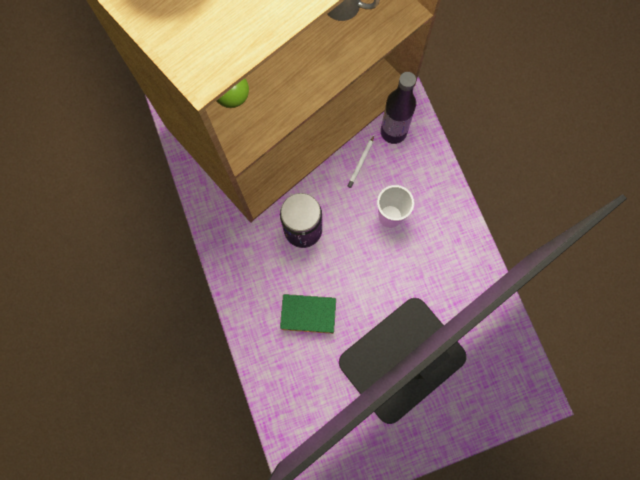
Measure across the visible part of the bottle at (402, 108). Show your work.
True size ≈ 5.7 cm
Endpoints: (386, 104), (414, 111)
Size in the image = sqrt((414 - 386)^2 + (111 - 104)^2) = 29 px
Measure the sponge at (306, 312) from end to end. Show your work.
True size ≈ 10.9 cm
Endpoints: (281, 311), (334, 315)
Size in the image = sqrt((334 - 281)^2 + (315 - 311)^2) = 53 px
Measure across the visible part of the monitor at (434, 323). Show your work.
True size ≈ 16.0 cm
Endpoints: (413, 298), (465, 360)
Size in the image = sqrt((465 - 413)^2 + (360 - 298)^2) = 81 px
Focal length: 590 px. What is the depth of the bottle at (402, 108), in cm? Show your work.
Distance = focal length * true size / size in the image = 590 * 5.7 / 29 = 116.0 cm
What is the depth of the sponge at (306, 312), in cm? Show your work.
Distance = focal length * true size / size in the image = 590 * 10.9 / 53 = 121.3 cm
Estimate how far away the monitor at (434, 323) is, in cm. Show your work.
Distance = focal length * true size / size in the image = 590 * 16.0 / 81 = 116.5 cm
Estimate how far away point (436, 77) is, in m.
2.26
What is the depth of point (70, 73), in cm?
228.3
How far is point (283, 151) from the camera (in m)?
1.29
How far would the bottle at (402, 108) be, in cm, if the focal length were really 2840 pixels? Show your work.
Distance = focal length * true size / size in the image = 2840 * 5.7 / 29 = 558.2 cm
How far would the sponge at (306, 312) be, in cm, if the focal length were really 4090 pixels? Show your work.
Distance = focal length * true size / size in the image = 4090 * 10.9 / 53 = 841.2 cm
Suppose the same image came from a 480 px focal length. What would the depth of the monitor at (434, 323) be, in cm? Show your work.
Distance = focal length * true size / size in the image = 480 * 16.0 / 81 = 94.8 cm
